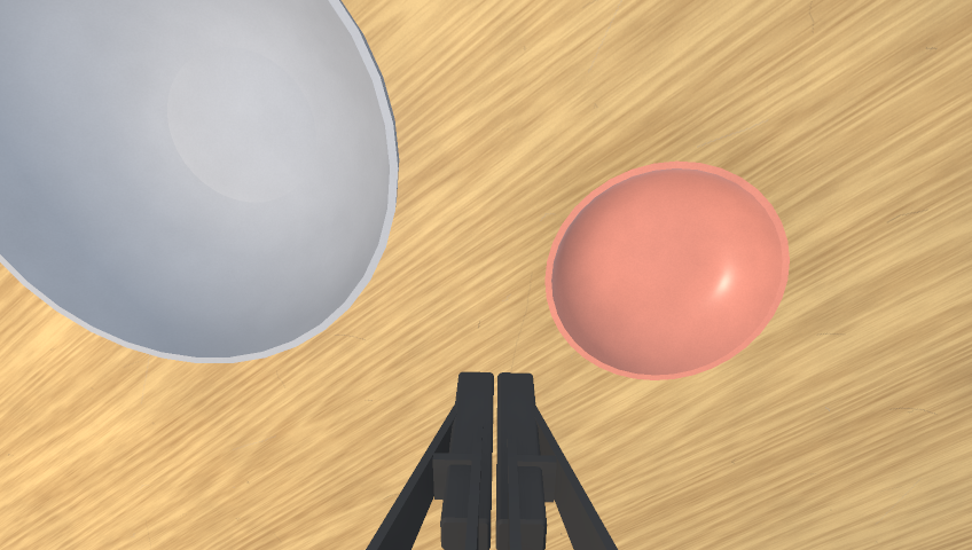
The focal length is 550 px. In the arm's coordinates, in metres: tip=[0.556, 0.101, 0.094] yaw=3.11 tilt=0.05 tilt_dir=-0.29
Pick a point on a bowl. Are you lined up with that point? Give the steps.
Bowl: at (667, 270)
Going straight down, the gripper lands at: (511, 206)
Gap right in the image ≈ 0.078 m
Gap up in the image ≈ -0.031 m
Image right, in the arm's axes = (cos(yaw), sin(yaw)) = (cos(3.11), sin(3.11)) = (-1.000, 0.032)
Image up, in the arm's axes = (-sin(yaw), cos(yaw)) = (-0.032, -1.000)
Move = gap right × image right + gap up × image up = 0.078 × (-1.000, 0.032) + (-0.031) × (-0.032, -1.000) = (-0.077, 0.033) m
Goal = tip + move = (0.556, 0.101) + (-0.077, 0.033) = (0.479, 0.134) m
Length of the move = √((-0.077)² + 0.033²) = 0.084 m
Lined up (within 0.02 m)? 0.084 ≥ 0.02, so no
